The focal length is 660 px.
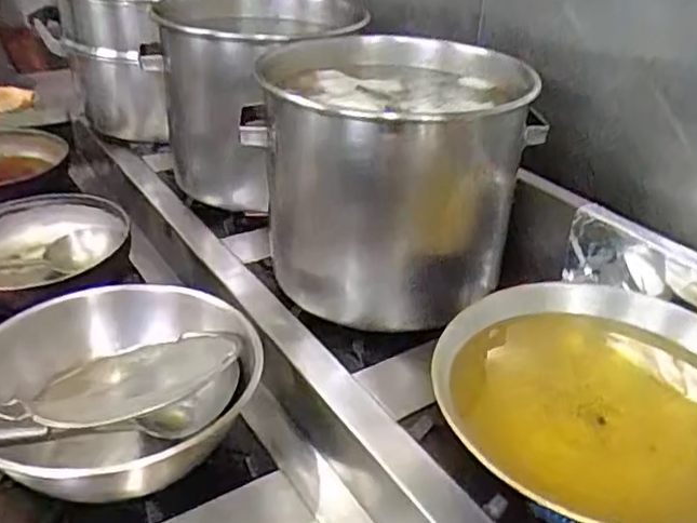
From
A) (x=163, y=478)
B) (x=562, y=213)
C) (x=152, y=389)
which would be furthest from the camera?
(x=562, y=213)

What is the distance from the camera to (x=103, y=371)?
900mm

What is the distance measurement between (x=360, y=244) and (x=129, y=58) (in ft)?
2.622

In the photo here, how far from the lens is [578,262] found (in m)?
0.925

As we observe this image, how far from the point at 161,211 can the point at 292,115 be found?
0.590m

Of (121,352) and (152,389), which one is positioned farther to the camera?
(121,352)

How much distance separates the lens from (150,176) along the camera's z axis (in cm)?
143.5

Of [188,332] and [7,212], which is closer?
[188,332]

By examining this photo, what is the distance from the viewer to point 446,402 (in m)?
0.764

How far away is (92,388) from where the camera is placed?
840 mm

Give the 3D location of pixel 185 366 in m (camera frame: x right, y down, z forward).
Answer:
(-0.215, 0.139, 0.887)

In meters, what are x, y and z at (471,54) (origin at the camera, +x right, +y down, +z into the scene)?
(0.177, -0.297, 0.944)

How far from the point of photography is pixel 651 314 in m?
0.758

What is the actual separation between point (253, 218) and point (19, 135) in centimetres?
80.8

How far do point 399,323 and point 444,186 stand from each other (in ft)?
0.703

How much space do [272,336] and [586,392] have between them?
0.428 meters

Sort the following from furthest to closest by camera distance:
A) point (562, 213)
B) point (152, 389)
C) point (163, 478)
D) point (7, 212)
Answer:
point (7, 212) → point (562, 213) → point (152, 389) → point (163, 478)

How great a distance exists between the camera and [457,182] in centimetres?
86.4

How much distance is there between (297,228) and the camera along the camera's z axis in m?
1.098

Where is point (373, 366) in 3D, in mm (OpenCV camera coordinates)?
(32, 135, 851)

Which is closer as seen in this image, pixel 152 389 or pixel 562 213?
pixel 152 389

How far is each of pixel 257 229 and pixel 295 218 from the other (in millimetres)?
102

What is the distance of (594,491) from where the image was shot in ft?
2.267
